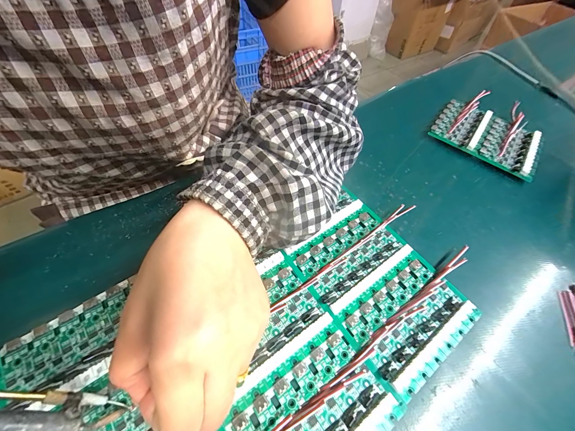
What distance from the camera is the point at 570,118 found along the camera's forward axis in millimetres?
389

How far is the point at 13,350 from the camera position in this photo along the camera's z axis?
174 mm

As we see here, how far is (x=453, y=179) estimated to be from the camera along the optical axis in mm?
300

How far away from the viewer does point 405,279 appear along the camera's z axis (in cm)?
22.0

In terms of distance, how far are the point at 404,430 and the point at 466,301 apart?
0.107 m

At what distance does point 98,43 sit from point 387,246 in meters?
0.260

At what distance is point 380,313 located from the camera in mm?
204

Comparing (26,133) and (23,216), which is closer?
(26,133)

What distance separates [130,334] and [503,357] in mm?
259

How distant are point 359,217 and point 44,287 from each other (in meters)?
0.277

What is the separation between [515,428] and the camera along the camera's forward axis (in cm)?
16.8

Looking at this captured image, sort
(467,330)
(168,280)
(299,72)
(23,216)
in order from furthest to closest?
(23,216), (299,72), (467,330), (168,280)

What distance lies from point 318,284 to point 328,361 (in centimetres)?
5.8

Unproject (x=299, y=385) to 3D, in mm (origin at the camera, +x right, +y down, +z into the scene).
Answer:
(9, 117, 174)

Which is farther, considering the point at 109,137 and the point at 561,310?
the point at 561,310

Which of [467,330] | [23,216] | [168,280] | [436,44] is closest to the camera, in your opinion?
[168,280]

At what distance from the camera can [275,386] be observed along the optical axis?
0.173 meters

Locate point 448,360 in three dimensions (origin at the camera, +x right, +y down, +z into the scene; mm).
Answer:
(120, 108, 189)

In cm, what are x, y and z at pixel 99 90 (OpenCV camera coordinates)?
(-12.3, -8.2, 16.7)

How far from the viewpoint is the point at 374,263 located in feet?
0.744

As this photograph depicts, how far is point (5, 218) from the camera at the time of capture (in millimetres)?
1050

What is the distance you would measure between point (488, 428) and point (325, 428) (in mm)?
109

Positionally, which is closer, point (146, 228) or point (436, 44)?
point (146, 228)
